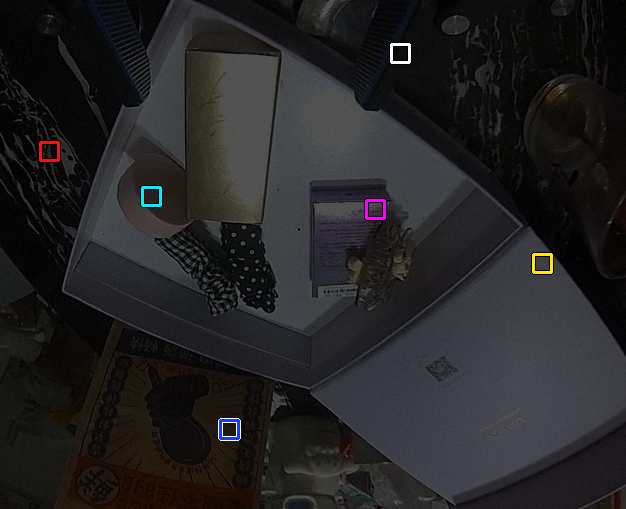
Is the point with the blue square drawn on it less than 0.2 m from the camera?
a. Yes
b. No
b

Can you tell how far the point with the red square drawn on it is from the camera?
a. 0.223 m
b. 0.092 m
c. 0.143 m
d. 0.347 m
a

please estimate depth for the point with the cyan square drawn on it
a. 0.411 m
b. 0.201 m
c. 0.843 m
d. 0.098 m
b

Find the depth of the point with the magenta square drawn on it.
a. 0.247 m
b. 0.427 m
a

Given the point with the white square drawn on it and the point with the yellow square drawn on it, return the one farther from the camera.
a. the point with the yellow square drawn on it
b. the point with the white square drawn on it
a

